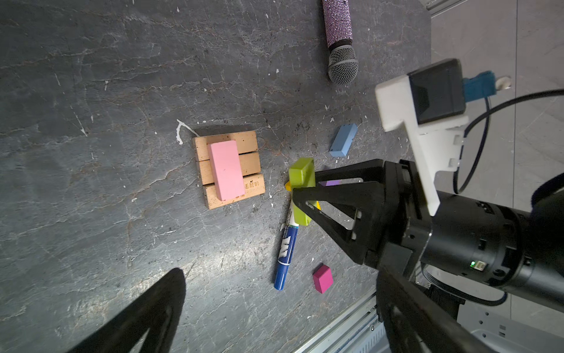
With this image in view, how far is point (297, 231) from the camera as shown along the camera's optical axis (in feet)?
0.964

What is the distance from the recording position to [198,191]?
0.753ft

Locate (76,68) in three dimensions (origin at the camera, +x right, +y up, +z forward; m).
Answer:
(-0.176, 0.079, 0.169)

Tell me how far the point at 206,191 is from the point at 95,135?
10.7 centimetres

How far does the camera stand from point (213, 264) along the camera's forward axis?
241mm

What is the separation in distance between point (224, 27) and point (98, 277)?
0.917 ft

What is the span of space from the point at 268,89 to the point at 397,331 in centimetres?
26.9

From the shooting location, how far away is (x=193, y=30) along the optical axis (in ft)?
0.729

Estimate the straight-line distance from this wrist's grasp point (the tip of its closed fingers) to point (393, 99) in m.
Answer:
0.125

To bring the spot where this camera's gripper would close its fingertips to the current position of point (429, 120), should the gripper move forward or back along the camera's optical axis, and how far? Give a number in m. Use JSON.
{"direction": "forward", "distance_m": 0.033}

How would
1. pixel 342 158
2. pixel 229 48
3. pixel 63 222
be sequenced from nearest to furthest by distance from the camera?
pixel 63 222 → pixel 229 48 → pixel 342 158

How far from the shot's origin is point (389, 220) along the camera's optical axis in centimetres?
14.2

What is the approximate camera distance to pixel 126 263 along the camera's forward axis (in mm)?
192

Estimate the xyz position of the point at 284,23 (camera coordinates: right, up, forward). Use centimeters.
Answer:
(0.5, 20.0, 29.5)

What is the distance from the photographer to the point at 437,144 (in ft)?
0.453

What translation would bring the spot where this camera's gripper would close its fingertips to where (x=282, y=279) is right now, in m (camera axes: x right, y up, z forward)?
(0.003, -0.099, 0.188)

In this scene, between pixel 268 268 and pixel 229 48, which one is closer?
pixel 229 48

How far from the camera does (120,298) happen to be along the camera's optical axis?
0.623 feet

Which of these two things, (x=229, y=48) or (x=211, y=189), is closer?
(x=211, y=189)

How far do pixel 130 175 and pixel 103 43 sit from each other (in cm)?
11.4

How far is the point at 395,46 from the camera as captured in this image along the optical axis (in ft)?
1.636

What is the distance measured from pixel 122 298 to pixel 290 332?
0.799 feet

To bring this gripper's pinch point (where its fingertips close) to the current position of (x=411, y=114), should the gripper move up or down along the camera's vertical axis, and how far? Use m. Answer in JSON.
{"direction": "up", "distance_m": 0.083}

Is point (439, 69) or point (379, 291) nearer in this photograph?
point (379, 291)

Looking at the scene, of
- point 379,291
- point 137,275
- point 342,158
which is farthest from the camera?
point 342,158

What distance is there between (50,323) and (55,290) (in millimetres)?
25

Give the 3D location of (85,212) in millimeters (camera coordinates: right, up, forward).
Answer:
(-174, -38, 174)
